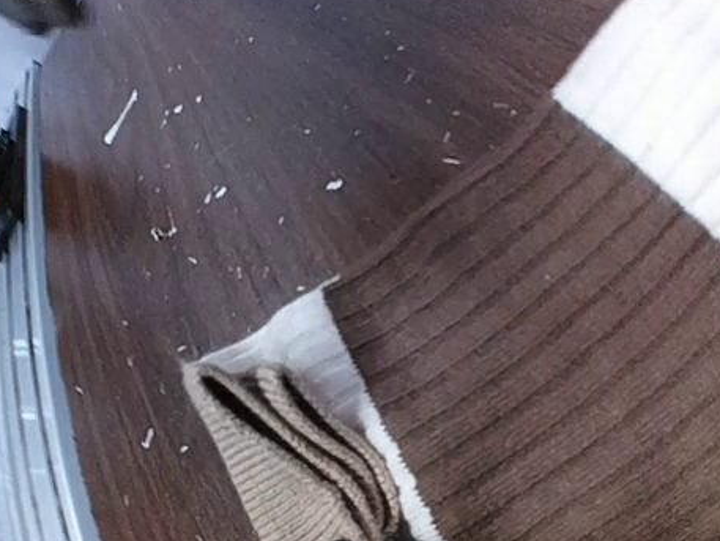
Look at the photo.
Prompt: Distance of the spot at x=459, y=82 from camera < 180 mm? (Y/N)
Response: Y

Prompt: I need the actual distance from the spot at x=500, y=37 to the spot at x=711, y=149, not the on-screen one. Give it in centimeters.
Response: 6.1 cm

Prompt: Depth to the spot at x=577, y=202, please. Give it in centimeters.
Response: 9.4 cm

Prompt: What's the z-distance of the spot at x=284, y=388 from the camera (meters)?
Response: 0.103 m

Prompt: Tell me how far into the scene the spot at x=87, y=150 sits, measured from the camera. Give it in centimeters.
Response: 27.5 cm

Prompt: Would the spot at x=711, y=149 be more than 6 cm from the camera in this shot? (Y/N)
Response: Y

